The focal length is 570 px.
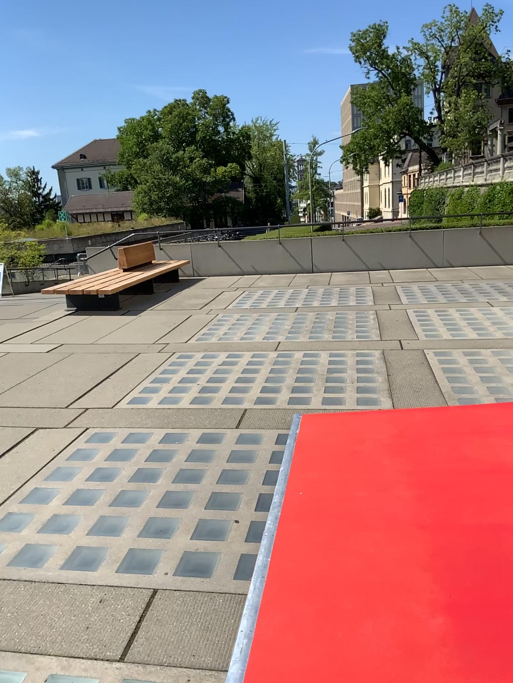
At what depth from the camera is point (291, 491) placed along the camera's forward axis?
3.03m

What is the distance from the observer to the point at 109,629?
7.19ft

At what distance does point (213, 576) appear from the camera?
244cm

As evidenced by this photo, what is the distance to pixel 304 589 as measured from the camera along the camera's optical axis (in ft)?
7.31

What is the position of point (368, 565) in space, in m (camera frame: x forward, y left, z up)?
(2.32, -0.46, -0.95)

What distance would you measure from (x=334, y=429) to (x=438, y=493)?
108 cm

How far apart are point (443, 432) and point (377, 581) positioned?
1458 mm

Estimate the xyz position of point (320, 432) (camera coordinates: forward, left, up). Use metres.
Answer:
(3.77, -0.43, -0.65)

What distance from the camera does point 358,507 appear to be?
9.05ft

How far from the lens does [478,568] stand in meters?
2.22

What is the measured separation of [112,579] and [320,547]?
2.95ft

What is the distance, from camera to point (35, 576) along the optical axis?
2.42 m

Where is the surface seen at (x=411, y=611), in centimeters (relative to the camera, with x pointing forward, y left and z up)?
(205, -56, -100)

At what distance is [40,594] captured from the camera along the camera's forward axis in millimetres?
2348

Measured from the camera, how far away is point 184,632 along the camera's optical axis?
213 centimetres
